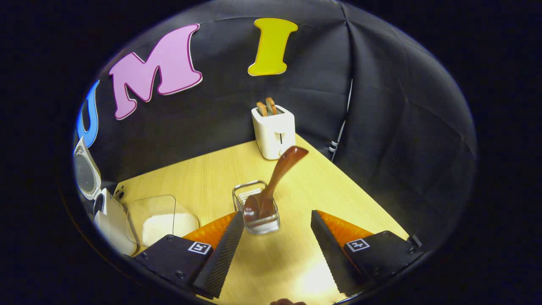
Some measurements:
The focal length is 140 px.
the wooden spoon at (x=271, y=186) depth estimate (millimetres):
198
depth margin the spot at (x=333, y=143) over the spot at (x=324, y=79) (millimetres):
219
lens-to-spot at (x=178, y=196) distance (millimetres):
369
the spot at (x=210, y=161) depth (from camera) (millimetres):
519
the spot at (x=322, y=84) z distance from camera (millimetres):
462
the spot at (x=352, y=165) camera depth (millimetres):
580
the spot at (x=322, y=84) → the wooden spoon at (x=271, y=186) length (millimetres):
514
